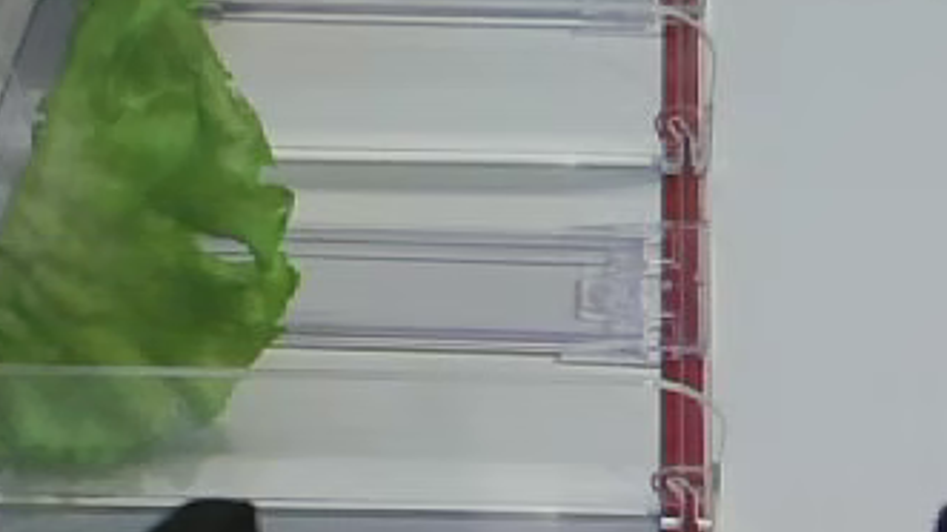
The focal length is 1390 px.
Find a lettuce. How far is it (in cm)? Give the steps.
Position in the image: (127, 253)
Edges: (15, 186), (294, 296)
Size in the image = sqrt((294 - 15)^2 + (296 - 186)^2) = 300 px
Actual size: about 6.4 cm
Depth = focal length * actual size / size in the image = 1390 * 6.4 / 300 = 29.7 cm
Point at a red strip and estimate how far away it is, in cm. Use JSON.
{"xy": [682, 213], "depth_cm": 36.6}
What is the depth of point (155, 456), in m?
0.316
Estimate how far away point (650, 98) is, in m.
0.391
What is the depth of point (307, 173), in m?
0.373
